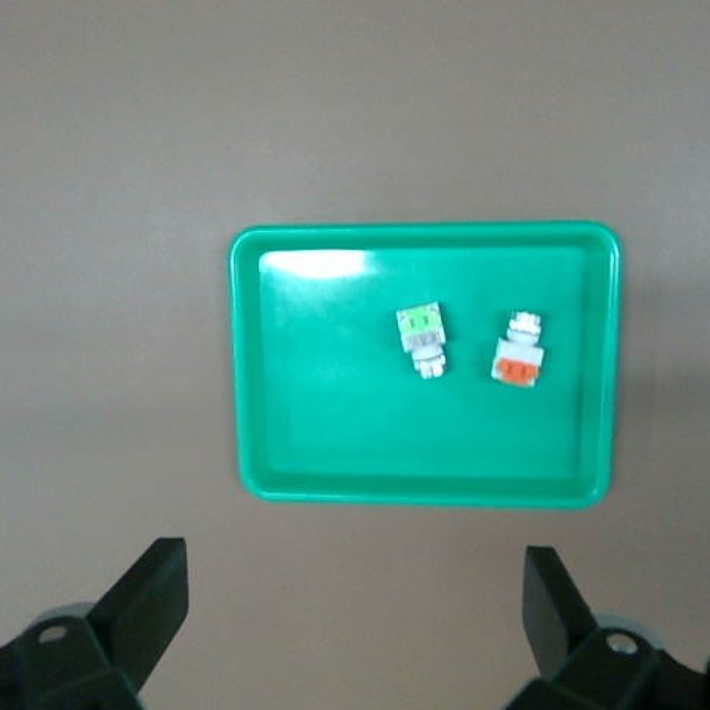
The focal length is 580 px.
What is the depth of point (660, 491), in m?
0.532
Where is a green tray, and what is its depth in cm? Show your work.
Position in the image: (339, 422)
Opposite edges: (234, 364), (614, 364)
Size in pixels = 614 − 234 = 380 px
Physical size ≈ 33.7 cm
Distance from the camera = focal length × physical size / size in pixels = 580 × 33.7 / 380 = 51.4 cm
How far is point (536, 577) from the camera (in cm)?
13.5
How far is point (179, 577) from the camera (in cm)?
14.8
